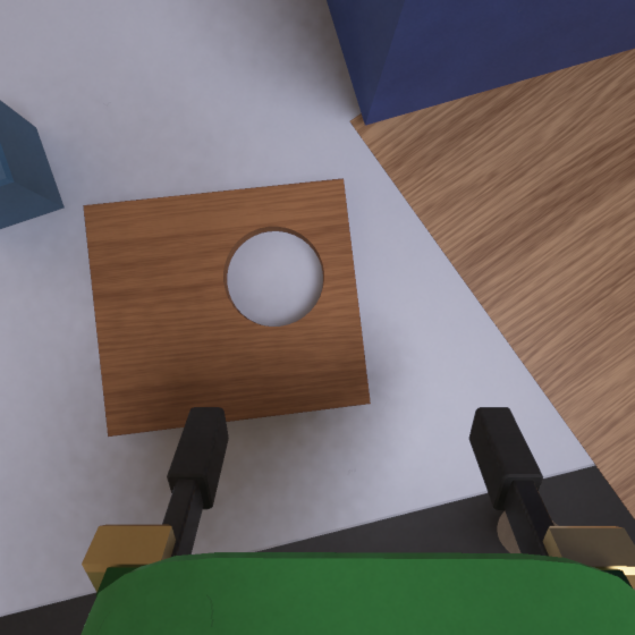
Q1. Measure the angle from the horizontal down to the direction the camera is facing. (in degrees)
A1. 87

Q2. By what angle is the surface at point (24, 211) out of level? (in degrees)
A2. 90

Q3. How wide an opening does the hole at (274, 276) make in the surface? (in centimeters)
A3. 4.4

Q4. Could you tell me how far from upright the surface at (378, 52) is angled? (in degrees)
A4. 0

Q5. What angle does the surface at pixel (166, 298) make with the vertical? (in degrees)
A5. 90

